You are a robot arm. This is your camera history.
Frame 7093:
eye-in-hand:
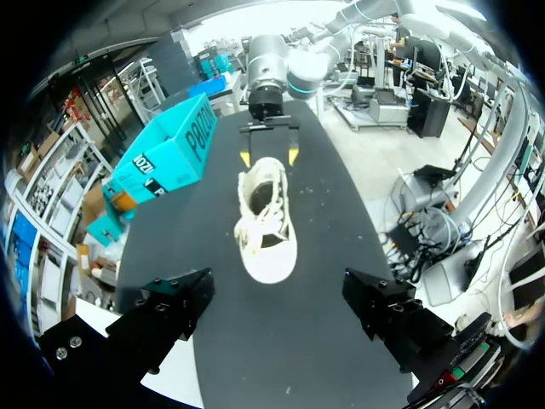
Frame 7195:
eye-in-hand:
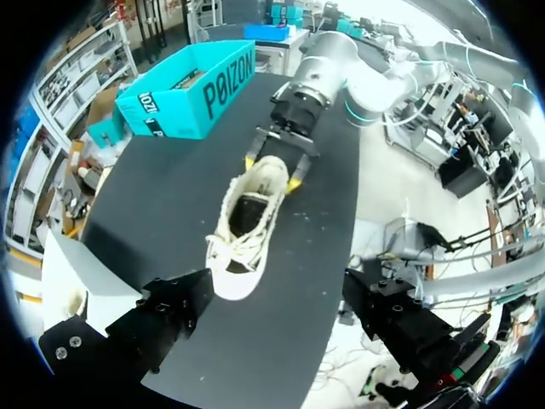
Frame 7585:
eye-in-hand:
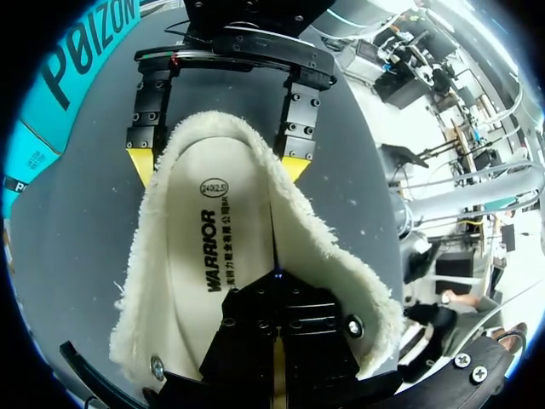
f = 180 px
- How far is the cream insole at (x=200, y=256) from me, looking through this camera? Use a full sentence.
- The range from the camera to the cream insole at (x=200, y=256) is 100 mm.
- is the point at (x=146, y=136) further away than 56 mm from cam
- Yes
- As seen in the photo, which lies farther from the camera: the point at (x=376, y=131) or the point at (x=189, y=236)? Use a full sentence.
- Of the pair the point at (x=376, y=131) and the point at (x=189, y=236), the one farther out is the point at (x=376, y=131).
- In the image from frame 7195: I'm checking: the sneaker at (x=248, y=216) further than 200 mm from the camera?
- Yes
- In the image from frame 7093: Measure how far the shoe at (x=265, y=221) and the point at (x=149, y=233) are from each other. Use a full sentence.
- From the shoe at (x=265, y=221) to the point at (x=149, y=233) it is 371 mm.
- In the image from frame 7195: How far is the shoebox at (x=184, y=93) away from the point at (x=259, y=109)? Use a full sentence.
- The straight-line distance between the shoebox at (x=184, y=93) and the point at (x=259, y=109) is 244 mm.
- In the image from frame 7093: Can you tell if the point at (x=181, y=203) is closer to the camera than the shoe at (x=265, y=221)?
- No
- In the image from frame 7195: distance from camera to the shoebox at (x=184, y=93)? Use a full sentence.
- The shoebox at (x=184, y=93) lies at roughly 265 mm from the camera.
